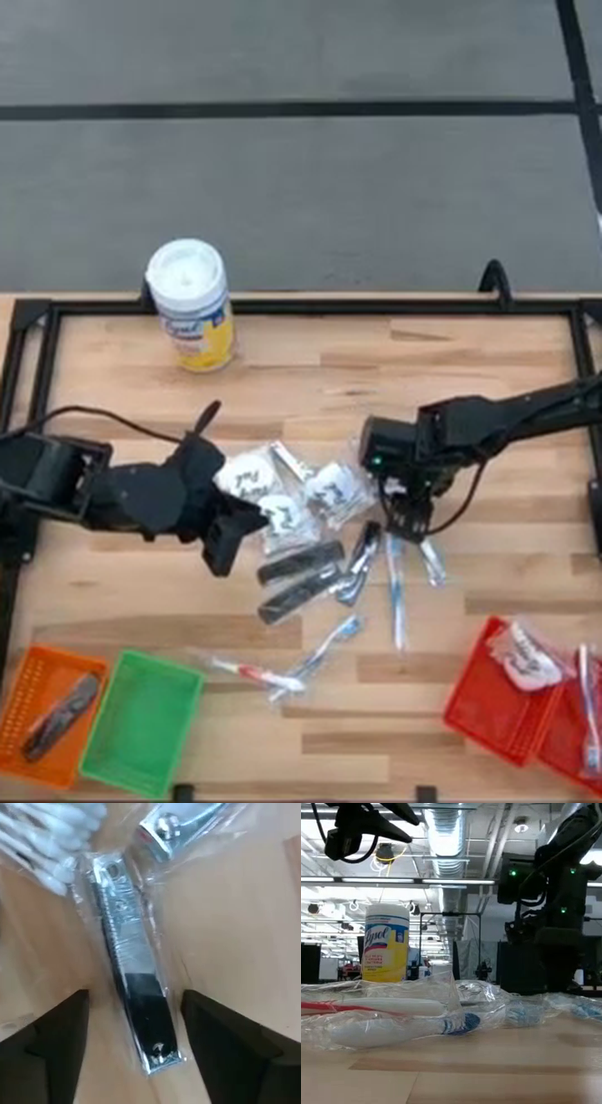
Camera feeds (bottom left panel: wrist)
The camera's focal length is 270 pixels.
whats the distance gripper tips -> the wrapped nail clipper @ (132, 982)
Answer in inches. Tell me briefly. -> 0.6 in from the fingertips.
